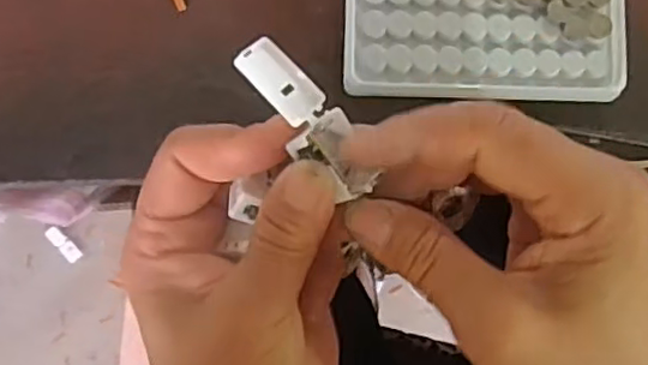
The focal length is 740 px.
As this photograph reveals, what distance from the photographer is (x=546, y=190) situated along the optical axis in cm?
20.4

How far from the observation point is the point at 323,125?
0.756 feet

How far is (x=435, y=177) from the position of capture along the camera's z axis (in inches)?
9.33

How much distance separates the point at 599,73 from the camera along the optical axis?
0.34 m

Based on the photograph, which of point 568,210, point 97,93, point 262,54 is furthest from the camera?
point 97,93

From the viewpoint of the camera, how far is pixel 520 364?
0.21 meters

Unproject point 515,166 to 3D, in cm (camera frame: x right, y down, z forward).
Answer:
(5.4, -0.5, 20.4)

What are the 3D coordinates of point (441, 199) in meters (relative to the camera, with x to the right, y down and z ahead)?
(0.039, 0.006, 0.240)

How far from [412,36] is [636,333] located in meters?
0.17

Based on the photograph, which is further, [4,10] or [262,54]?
[4,10]

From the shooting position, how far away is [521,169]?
0.670 feet

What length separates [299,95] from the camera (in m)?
0.23

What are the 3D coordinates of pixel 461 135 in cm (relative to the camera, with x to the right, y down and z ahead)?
(3.9, -1.3, 20.6)

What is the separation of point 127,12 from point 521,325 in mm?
243

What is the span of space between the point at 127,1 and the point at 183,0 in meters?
0.03

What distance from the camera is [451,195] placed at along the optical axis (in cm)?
23.9

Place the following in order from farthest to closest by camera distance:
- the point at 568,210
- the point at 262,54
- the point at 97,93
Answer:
1. the point at 97,93
2. the point at 262,54
3. the point at 568,210

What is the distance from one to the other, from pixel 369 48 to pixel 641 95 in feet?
0.44

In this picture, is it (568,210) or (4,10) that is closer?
(568,210)

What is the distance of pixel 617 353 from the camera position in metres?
0.21
